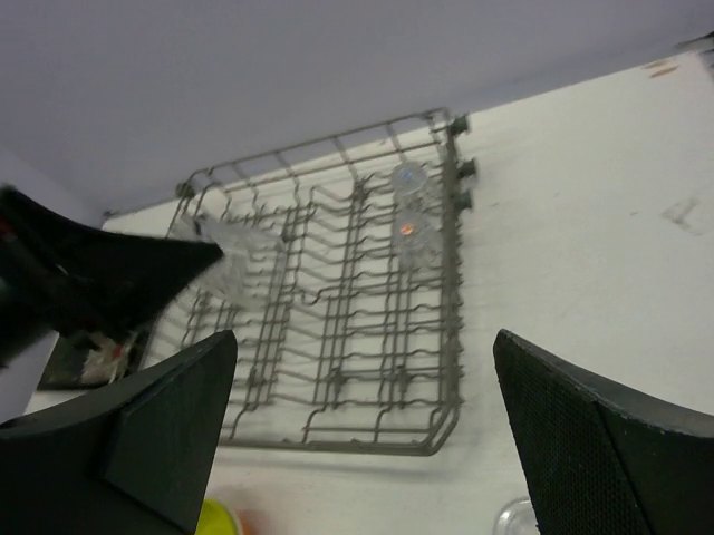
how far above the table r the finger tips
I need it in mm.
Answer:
The drop is 353 millimeters.
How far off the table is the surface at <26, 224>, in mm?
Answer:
Its height is 380 millimeters.
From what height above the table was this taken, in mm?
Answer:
It's 479 millimeters up.
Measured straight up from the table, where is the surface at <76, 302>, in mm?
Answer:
It's 343 millimeters up.
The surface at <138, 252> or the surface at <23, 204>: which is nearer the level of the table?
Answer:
The surface at <138, 252> is lower.
